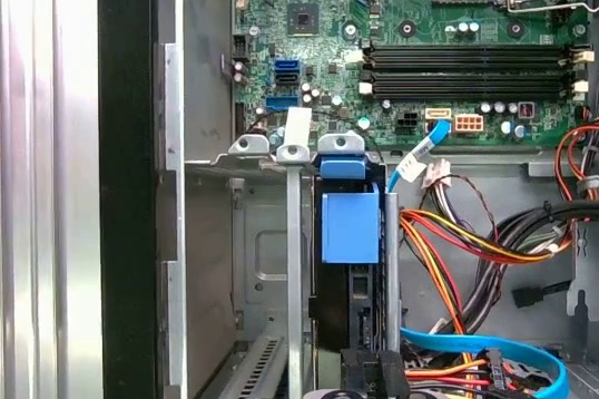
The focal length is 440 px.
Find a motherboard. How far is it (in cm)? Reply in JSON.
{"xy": [377, 26], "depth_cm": 30.0}
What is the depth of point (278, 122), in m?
0.30
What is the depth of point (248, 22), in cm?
30.2
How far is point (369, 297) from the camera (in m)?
0.17
